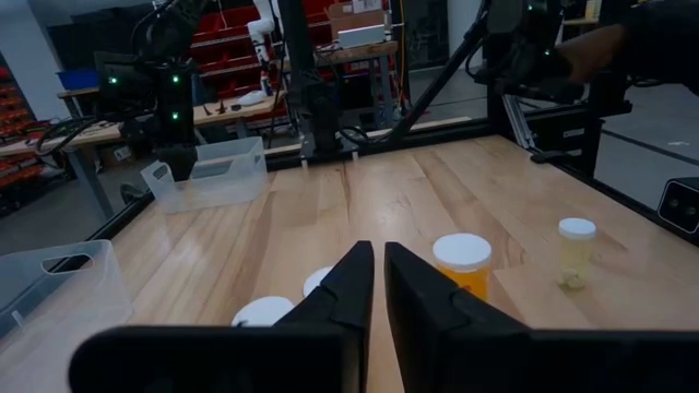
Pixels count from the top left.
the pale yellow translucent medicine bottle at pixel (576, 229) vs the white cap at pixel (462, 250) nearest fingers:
The white cap
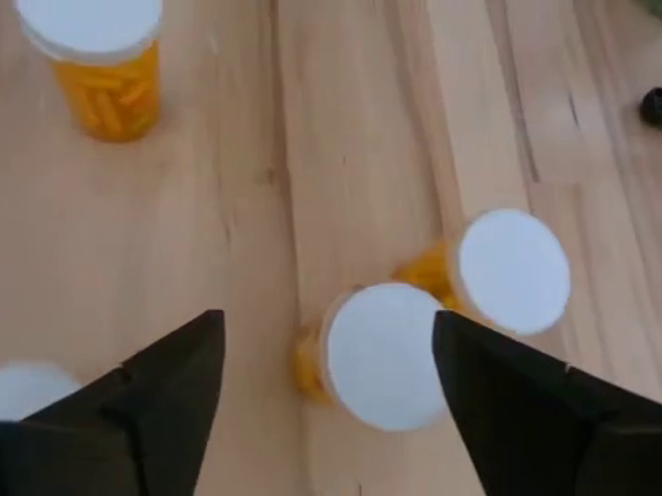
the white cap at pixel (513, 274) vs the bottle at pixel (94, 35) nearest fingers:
The white cap
